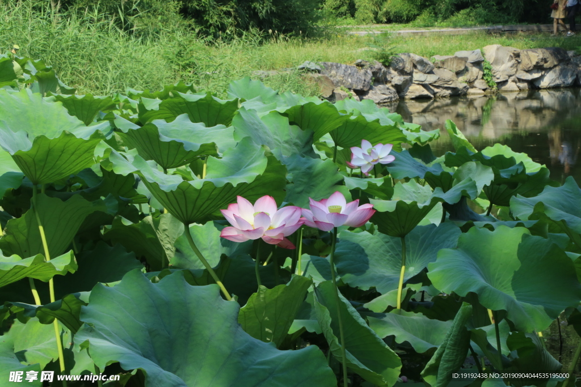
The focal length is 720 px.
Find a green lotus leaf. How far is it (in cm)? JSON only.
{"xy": [216, 184], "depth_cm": 177.3}
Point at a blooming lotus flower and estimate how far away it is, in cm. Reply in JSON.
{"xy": [261, 221], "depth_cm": 170.2}
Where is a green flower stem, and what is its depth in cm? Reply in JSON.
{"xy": [49, 284], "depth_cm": 193.9}
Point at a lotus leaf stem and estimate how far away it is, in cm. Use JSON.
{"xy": [206, 263], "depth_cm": 180.7}
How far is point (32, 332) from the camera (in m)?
1.88
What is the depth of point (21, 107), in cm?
231.8
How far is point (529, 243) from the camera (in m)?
1.90
